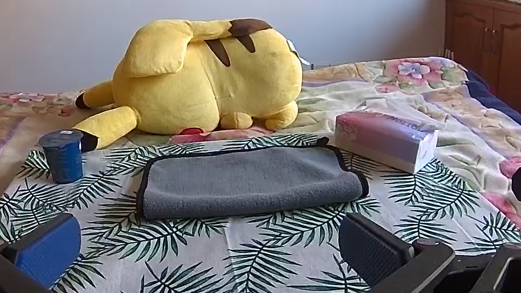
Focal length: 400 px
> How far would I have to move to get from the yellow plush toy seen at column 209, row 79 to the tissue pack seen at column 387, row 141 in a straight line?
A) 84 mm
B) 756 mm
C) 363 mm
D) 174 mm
C
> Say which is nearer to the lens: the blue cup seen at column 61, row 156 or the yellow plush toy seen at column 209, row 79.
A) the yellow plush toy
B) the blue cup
B
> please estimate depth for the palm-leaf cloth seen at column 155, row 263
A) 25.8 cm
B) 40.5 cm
B
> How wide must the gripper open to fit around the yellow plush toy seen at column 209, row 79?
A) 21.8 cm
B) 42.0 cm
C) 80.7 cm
A
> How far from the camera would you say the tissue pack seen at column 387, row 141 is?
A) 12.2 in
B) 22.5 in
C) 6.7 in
B
